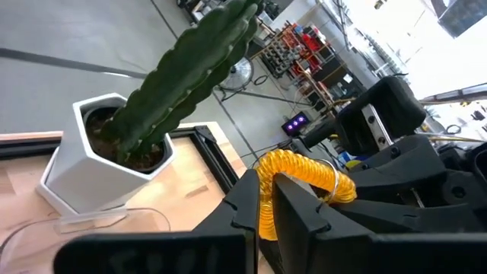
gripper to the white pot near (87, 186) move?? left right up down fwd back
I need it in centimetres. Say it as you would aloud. left: twenty-one centimetres / down: ten centimetres / forward: seventeen centimetres
